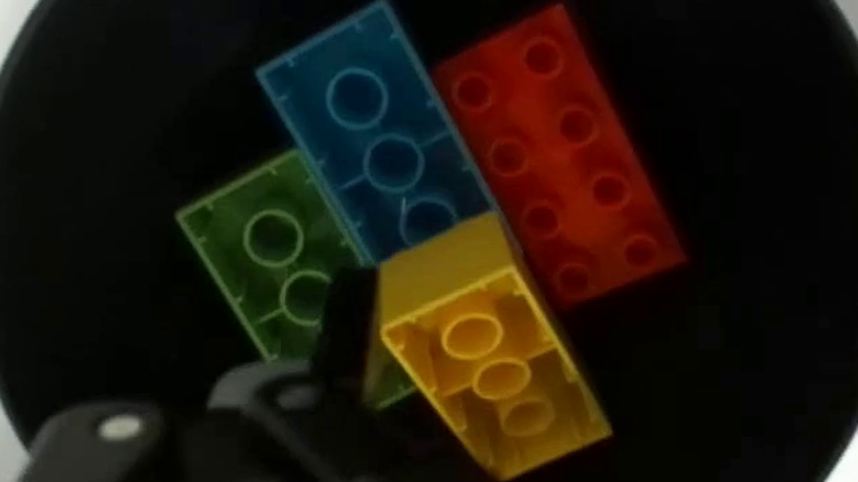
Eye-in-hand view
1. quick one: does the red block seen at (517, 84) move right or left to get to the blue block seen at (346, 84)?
left
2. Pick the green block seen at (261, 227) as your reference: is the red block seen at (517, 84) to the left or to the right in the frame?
right
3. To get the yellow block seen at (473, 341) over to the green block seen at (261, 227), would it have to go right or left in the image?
left
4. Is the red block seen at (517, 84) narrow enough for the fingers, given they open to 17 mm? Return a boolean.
false
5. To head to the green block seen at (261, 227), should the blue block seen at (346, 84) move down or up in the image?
down
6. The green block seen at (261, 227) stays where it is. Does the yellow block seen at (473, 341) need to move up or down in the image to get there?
up
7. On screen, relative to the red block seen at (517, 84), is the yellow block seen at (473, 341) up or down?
down
